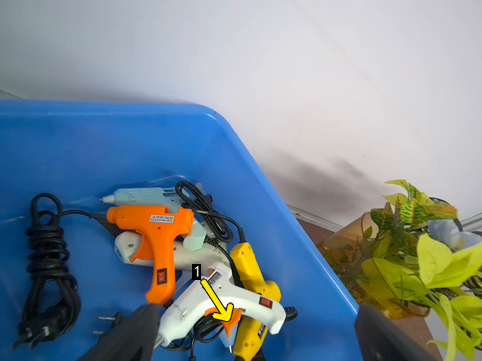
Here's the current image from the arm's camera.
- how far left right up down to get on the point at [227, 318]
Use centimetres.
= left 2.6, down 11.9
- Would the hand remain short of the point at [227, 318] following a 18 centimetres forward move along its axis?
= no
